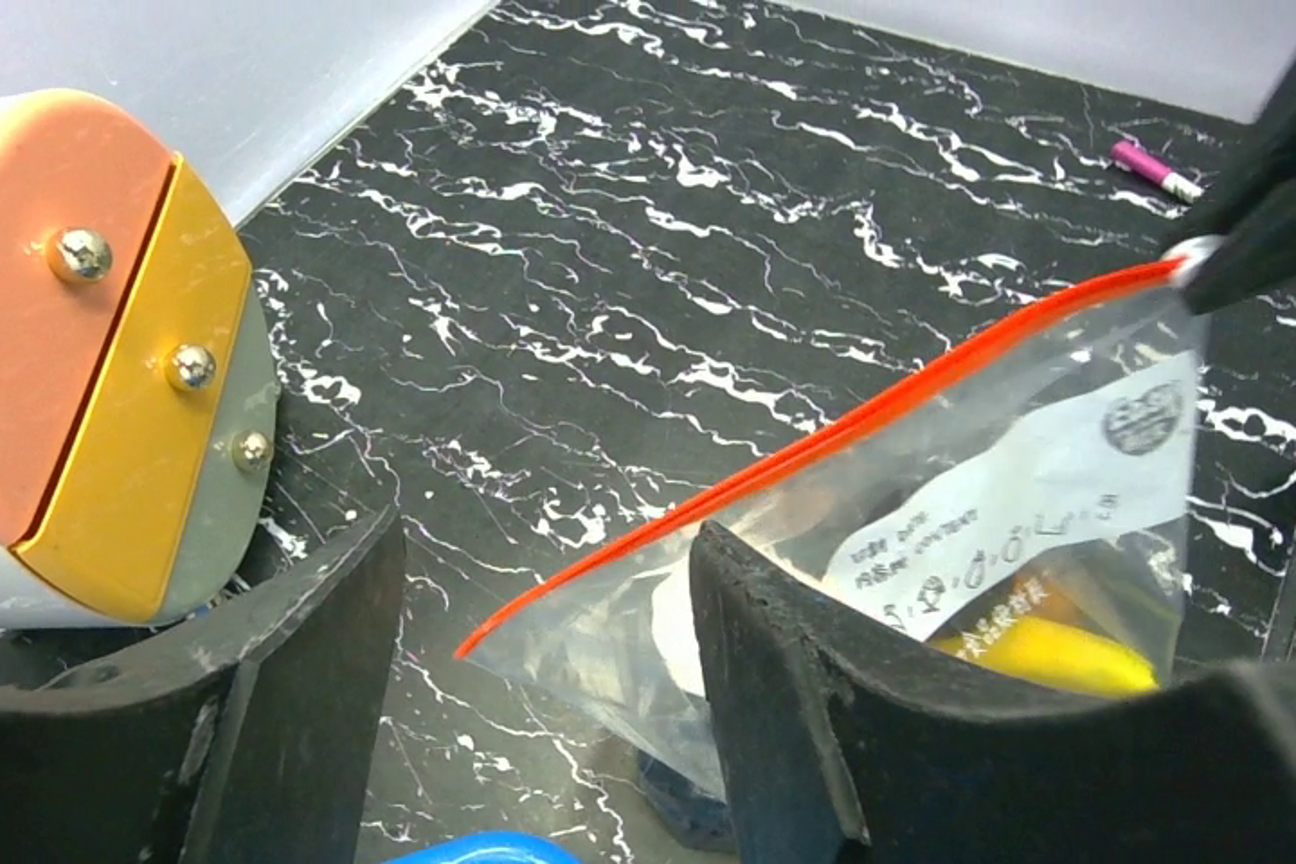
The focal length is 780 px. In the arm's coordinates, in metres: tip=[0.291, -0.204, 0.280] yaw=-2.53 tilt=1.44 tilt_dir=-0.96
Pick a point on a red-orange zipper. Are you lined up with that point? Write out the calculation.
Red-orange zipper: pixel (1142, 278)
Going straight down, the gripper lands at: (590, 777)
Offset right in the picture ≈ 0.180 m
Offset up in the picture ≈ 0.105 m
Picture right, in the arm's axes = (cos(yaw), sin(yaw)) = (cos(-2.53), sin(-2.53)) = (-0.819, -0.574)
Picture up, in the arm's axes = (-sin(yaw), cos(yaw)) = (0.574, -0.819)
Move = offset right · picture right + offset up · picture up = 0.180 · (-0.819, -0.574) + 0.105 · (0.574, -0.819) = (-0.087, -0.189) m
Goal = tip + move = (0.291, -0.204) + (-0.087, -0.189) = (0.204, -0.393) m
Length of the move = √((-0.087)² + (-0.189)²) = 0.208 m
Lined up (within 0.02 m)? 0.208 ≥ 0.02, so no
